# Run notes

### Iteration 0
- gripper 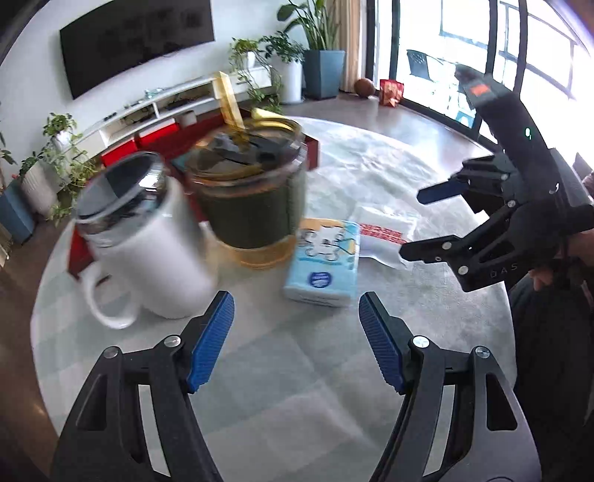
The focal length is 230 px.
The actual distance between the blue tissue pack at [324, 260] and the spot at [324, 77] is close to 2.21 m.
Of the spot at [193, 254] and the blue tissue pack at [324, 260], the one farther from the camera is the blue tissue pack at [324, 260].
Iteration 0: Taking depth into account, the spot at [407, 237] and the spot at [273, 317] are 0.15 m apart.

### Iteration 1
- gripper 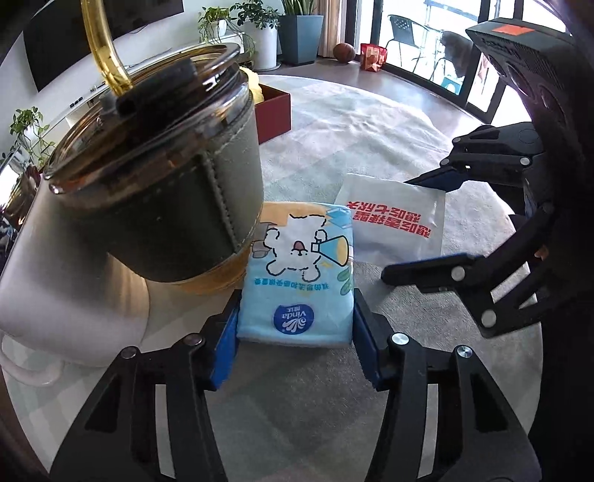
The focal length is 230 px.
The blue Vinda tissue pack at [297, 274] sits 0.10 m from the camera.
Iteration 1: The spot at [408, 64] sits 1.60 m from the camera.
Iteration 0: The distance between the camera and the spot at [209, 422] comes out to 0.12 m.
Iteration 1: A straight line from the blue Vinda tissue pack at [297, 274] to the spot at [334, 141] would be 0.15 m long.
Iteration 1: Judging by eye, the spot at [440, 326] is 0.11 m from the camera.
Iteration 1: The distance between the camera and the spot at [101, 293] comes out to 0.08 m.
